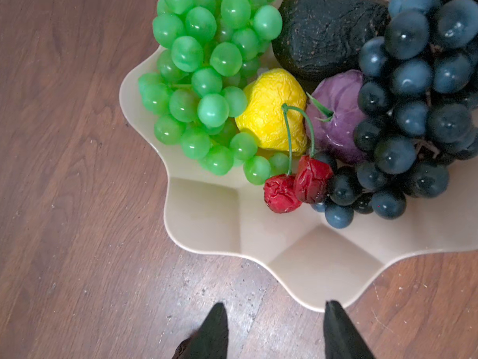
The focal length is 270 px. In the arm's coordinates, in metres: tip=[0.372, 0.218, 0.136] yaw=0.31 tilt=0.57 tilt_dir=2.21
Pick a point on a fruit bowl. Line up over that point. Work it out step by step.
Fruit bowl: pixel (324, 262)
Spot straight below the gripper: (297, 260)
Offset right in the image ≈ 0.016 m
Offset up in the image ≈ -0.001 m
Image right, in the arm's axes = (cos(yaw), sin(yaw)) = (cos(0.31), sin(0.31)) = (0.952, 0.305)
Image up, in the arm's axes = (-sin(yaw), cos(yaw)) = (-0.305, 0.952)
Move = offset right · image right + offset up · image up = 0.016 · (0.952, 0.305) + (-0.001) · (-0.305, 0.952) = (0.016, 0.004) m
Target = tip + move = (0.372, 0.218) + (0.016, 0.004) = (0.388, 0.222) m
Distance to move = √(0.016² + 0.004²) = 0.016 m
Lined up before the move (within 0.02 m)? 0.016 < 0.02, so yes
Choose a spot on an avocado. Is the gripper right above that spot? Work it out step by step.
Avocado: pixel (332, 19)
Spot straight below the gripper: (297, 260)
Offset right in the image ≈ 0.023 m
Offset up in the image ≈ 0.140 m
Image right, in the arm's axes = (cos(yaw), sin(yaw)) = (cos(0.31), sin(0.31)) = (0.952, 0.305)
Image up, in the arm's axes = (-sin(yaw), cos(yaw)) = (-0.305, 0.952)
Move = offset right · image right + offset up · image up = 0.023 · (0.952, 0.305) + 0.140 · (-0.305, 0.952) = (-0.021, 0.140) m
Target = tip + move = (0.372, 0.218) + (-0.021, 0.140) = (0.351, 0.358) m
Distance to move = √((-0.021)² + 0.140²) = 0.142 m
Lined up (within 0.02 m)? 0.142 ≥ 0.02, so no
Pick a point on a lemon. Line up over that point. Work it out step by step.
Lemon: pixel (274, 89)
Spot straight below the gripper: (297, 260)
Offset right in the image ≈ -0.014 m
Offset up in the image ≈ 0.102 m
Image right, in the arm's axes = (cos(yaw), sin(yaw)) = (cos(0.31), sin(0.31)) = (0.952, 0.305)
Image up, in the arm's axes = (-sin(yaw), cos(yaw)) = (-0.305, 0.952)
Move = offset right · image right + offset up · image up = -0.014 · (0.952, 0.305) + 0.102 · (-0.305, 0.952) = (-0.044, 0.093) m
Target = tip + move = (0.372, 0.218) + (-0.044, 0.093) = (0.328, 0.311) m
Distance to move = √((-0.044)² + 0.093²) = 0.103 m
Lined up before the move (within 0.02 m)? 0.103 ≥ 0.02, so no
